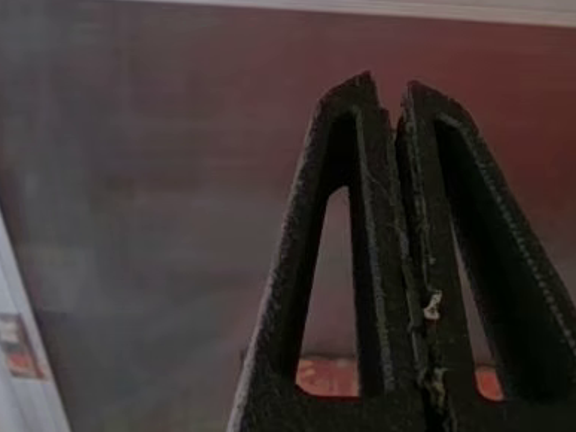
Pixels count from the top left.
- Depth ordering question: pixel (228, 322) in front of pixel (456, 2) relative to the camera?
- No
- Give the 3D distance separating pixel (521, 146) and pixel (5, 20).
- 27.2 cm
- Checking: how far is pixel (149, 420) from my camera right now?
- 81.5 cm
- Check which of pixel (60, 230) and pixel (5, 20) is farther from the camera.
- Pixel (60, 230)
- Compute the depth of pixel (17, 51) in camera coordinates.
- 48.0 cm
